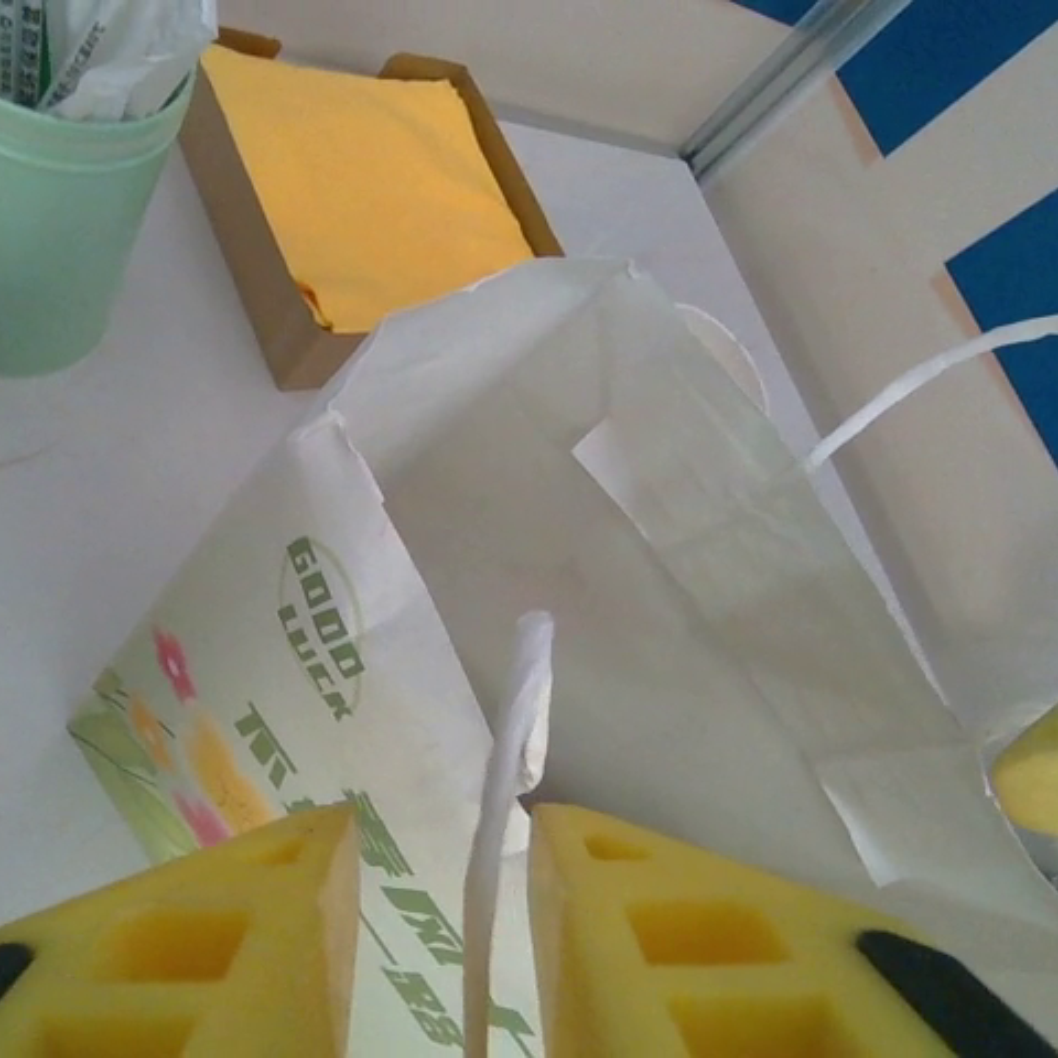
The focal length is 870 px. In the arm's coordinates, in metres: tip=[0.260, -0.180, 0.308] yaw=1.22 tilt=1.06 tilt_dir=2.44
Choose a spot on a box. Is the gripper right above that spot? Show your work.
Box: pixel (303, 353)
Spot straight below the gripper: (29, 969)
Offset right in the picture ≈ 0.070 m
Offset up in the picture ≈ 0.286 m
Picture right, in the arm's axes = (cos(yaw), sin(yaw)) = (cos(1.22), sin(1.22)) = (0.344, 0.939)
Picture up, in the arm's axes = (-sin(yaw), cos(yaw)) = (-0.939, 0.344)
Move = offset right · picture right + offset up · picture up = 0.070 · (0.344, 0.939) + 0.286 · (-0.939, 0.344) = (-0.244, 0.164) m
Goal = tip + move = (0.260, -0.180) + (-0.244, 0.164) = (0.016, -0.016) m
Distance to move = √((-0.244)² + 0.164²) = 0.294 m
Lined up (within 0.02 m)? 0.294 ≥ 0.02, so no
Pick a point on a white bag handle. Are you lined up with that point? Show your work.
White bag handle: pixel (929, 369)
Spot straight below the gripper: (29, 969)
Offset right in the picture ≈ 0.151 m
Offset up in the picture ≈ 0.130 m
Picture right, in the arm's axes = (cos(yaw), sin(yaw)) = (cos(1.22), sin(1.22)) = (0.344, 0.939)
Picture up, in the arm's axes = (-sin(yaw), cos(yaw)) = (-0.939, 0.344)
Move = offset right · picture right + offset up · picture up = 0.151 · (0.344, 0.939) + 0.130 · (-0.939, 0.344) = (-0.070, 0.187) m
Goal = tip + move = (0.260, -0.180) + (-0.070, 0.187) = (0.190, 0.007) m
Distance to move = √((-0.070)² + 0.187²) = 0.200 m
Lined up (within 0.02 m)? 0.200 ≥ 0.02, so no
